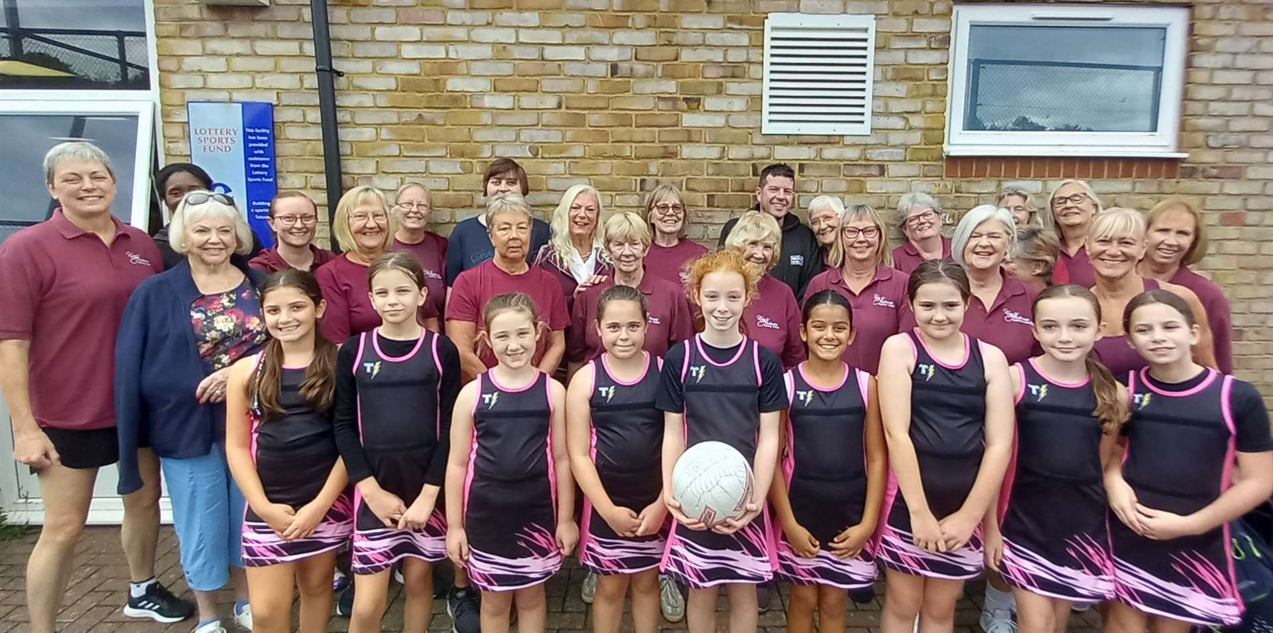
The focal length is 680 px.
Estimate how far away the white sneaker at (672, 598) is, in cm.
344.1
